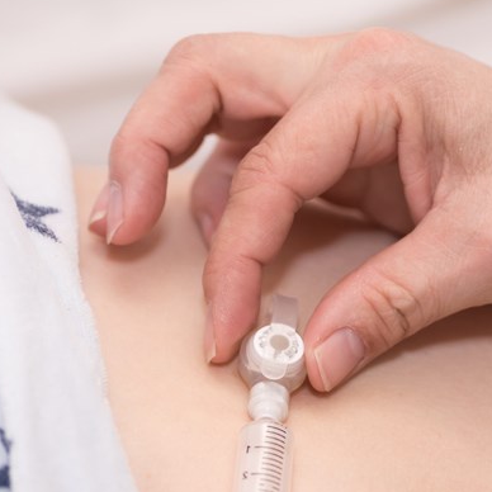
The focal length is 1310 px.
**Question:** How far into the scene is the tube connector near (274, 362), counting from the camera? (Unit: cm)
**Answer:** Roughly 34.9 cm

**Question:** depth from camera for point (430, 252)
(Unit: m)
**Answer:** Roughly 0.363 m

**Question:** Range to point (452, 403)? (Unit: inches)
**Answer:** Roughly 14.5 in

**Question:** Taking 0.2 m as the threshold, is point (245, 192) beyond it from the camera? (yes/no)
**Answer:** Yes

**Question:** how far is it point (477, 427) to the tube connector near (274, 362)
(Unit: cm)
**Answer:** Roughly 6.1 cm

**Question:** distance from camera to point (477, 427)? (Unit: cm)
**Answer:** Roughly 36.3 cm

